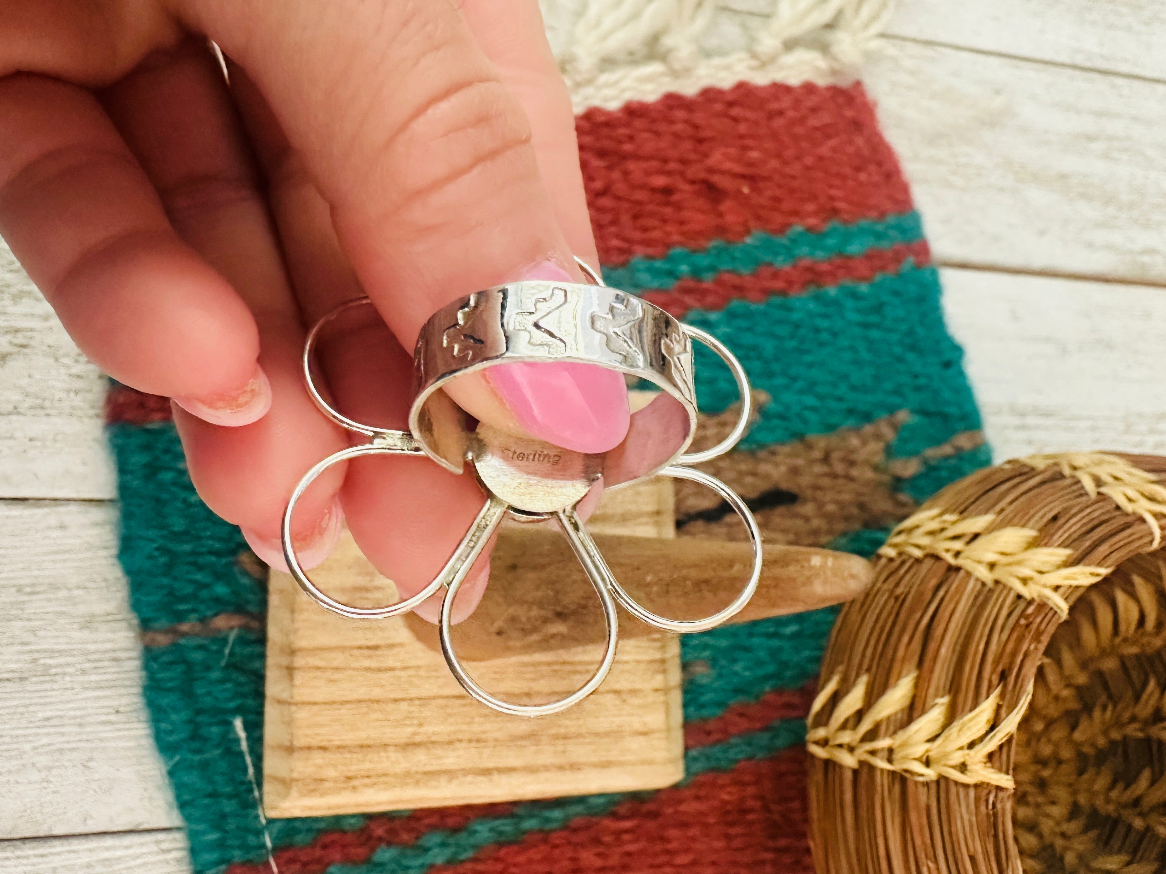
pixel (834, 72) to the wooden block base @ (433, 726) straight line: 0.14m
camera-to-wooden block base @ (433, 726) distance: 0.23m
depth of pixel (484, 194): 0.17m
dist pixel (484, 194) to pixel (1020, 90): 0.16m
how much farther pixel (834, 72) is than pixel (563, 489): 0.08m
pixel (1020, 90) depth (from camera): 0.28m
